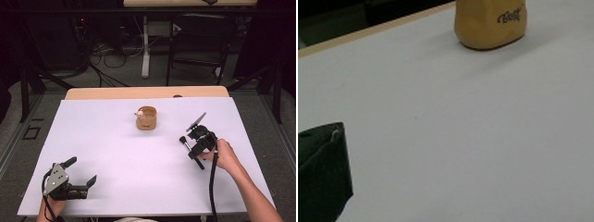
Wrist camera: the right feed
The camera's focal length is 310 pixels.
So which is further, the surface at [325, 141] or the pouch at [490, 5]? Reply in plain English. The pouch at [490, 5] is the farther one.
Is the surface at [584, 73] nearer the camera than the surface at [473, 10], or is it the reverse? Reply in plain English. the surface at [584, 73]
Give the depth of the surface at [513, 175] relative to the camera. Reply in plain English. 18.5 cm.
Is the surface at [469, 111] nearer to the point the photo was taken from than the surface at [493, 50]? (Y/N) Y
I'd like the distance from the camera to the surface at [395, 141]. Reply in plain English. It's 23.3 cm away.
